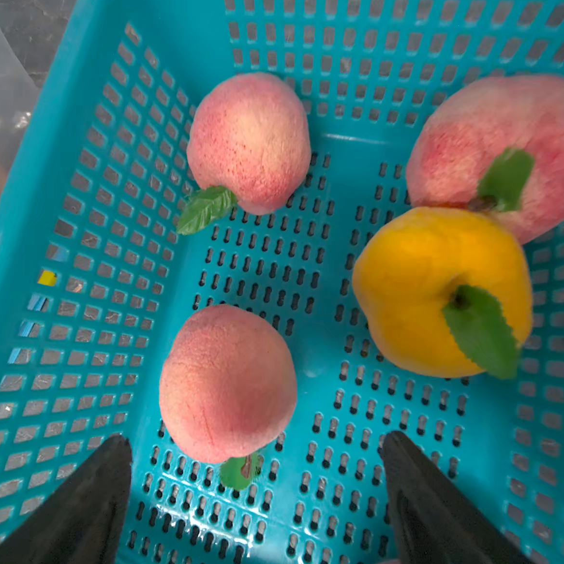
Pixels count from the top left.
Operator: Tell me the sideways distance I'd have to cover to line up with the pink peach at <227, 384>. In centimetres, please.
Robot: 1.3 centimetres to the left
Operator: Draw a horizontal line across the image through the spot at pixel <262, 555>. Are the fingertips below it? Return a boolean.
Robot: false
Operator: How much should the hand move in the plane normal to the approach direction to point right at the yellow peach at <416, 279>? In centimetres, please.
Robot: 6.8 centimetres to the right; 2.6 centimetres up
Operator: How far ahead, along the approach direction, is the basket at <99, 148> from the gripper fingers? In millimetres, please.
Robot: 100 millimetres
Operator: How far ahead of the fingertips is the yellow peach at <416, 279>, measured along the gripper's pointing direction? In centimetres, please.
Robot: 6.2 centimetres
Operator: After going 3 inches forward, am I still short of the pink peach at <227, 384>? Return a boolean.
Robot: false
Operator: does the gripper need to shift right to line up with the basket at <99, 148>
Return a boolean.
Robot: false
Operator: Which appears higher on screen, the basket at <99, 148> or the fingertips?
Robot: the basket at <99, 148>
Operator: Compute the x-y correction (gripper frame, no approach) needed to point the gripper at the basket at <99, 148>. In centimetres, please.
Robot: 7.5 centimetres to the left; 7.0 centimetres up
